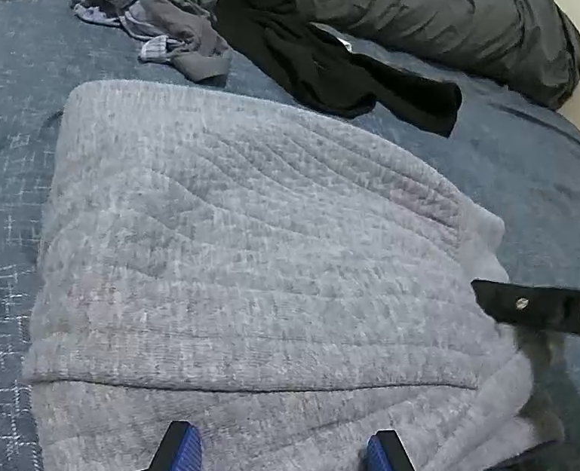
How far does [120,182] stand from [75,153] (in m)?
0.034

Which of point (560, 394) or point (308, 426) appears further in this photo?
point (560, 394)

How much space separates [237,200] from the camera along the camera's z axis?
0.557 ft

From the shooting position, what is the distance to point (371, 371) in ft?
0.437

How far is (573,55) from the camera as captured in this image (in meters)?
0.883

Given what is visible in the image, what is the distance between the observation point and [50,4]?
45.4cm

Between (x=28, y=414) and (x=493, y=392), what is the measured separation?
0.171m

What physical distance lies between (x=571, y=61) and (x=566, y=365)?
91.5cm

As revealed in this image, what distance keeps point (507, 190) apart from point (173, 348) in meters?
0.486

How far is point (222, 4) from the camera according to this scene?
23.89 inches

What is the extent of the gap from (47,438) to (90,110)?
0.136 meters

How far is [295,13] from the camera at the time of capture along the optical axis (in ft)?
2.188

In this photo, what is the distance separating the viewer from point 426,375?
0.466ft

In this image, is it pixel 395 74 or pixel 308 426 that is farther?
pixel 395 74

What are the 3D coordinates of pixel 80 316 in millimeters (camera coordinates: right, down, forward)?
(-57, 21, 114)

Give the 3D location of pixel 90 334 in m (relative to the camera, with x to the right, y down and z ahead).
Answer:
(-0.053, 0.025, 0.112)

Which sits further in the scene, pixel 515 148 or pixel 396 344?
pixel 515 148

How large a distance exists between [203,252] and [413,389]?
81 mm

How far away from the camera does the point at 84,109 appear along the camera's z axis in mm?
183

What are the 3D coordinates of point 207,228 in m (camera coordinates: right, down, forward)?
(-0.027, -0.003, 0.152)

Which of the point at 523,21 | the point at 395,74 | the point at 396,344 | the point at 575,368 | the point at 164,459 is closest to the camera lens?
the point at 164,459

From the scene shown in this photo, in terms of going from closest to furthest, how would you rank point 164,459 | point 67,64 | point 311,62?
point 164,459 → point 67,64 → point 311,62

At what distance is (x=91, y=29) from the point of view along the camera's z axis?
0.426 m
